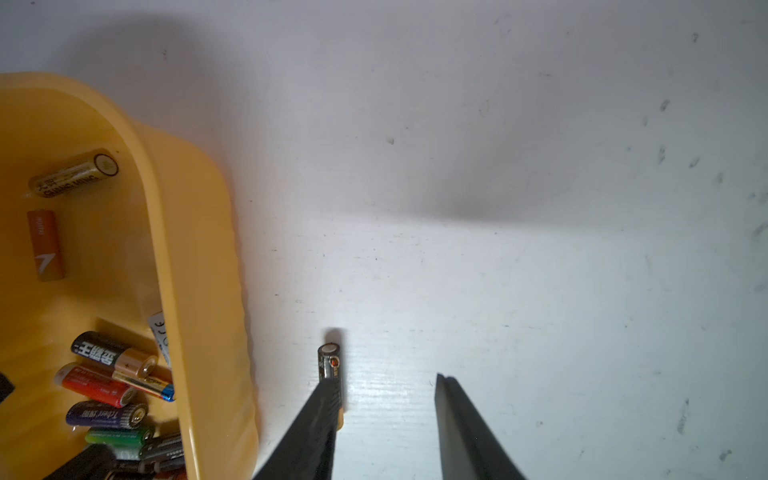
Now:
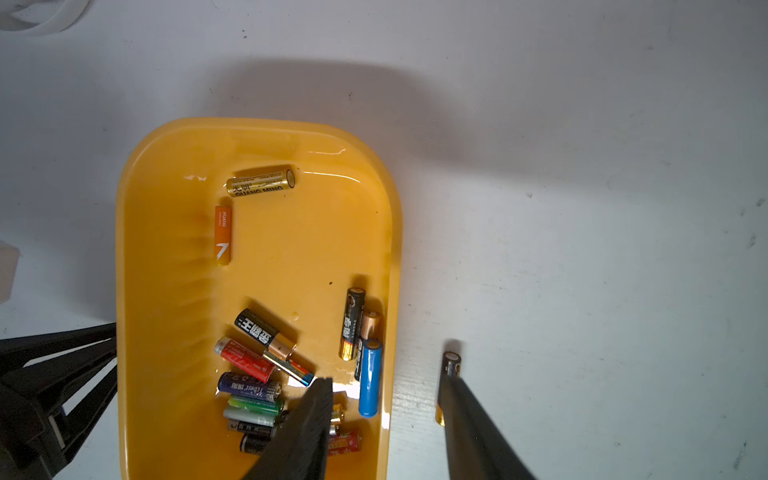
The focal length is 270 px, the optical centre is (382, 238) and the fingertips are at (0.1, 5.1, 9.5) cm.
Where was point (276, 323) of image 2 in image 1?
[128, 338]
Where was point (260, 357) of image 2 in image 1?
[111, 379]
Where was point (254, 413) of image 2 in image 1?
[116, 447]
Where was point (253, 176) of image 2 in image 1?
[59, 168]
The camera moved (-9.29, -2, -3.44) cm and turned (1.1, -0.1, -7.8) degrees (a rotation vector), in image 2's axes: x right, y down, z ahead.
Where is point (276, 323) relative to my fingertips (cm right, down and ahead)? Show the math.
In image 1: (128, 338)
Lens distortion: small
With the camera's turn undone = (128, 338) rotated by (-1.1, 0.1, 7.8) degrees = (116, 308)
Shift in x = 116 - 276 = -160 px
Pixels from centre = 116 - 382 = -266 px
Depth = (focal length × move right - pixels from centre × move ahead) / shift = (270 × (-9.29) - (-266) × (-3.44)) / (-160) = (-2508.3 - 915.04) / (-160) = -3423.34 / (-160) = 21.4 cm
Right of the camera ≈ -8.4 cm
Down from the camera ≈ 6.3 cm
From the fingertips = (right, down, depth) - fingertips = (-8.4, 6.3, 21.4) - (0.1, 5.1, 9.5) = (-8.5, 1.2, 11.9) cm
Would closing now pinch that exact spot? no
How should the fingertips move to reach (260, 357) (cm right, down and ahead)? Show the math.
In image 1: (111, 379)
Lens distortion: small
With the camera's turn undone = (111, 379) rotated by (-1.1, 0.1, 7.8) degrees = (92, 347)
Shift in x = 92 - 260 = -168 px
Pixels from centre = 92 - 382 = -290 px
Depth = (focal length × move right - pixels from centre × move ahead) / shift = (270 × (-9.29) - (-290) × (-3.44)) / (-168) = (-2508.3 - 997.6) / (-168) = -3505.9 / (-168) = 20.9 cm
Right of the camera ≈ -9.5 cm
Down from the camera ≈ 8.6 cm
From the fingertips = (right, down, depth) - fingertips = (-9.5, 8.6, 20.9) - (0.1, 5.1, 9.5) = (-9.6, 3.5, 11.4) cm
Would closing now pinch that exact spot? no
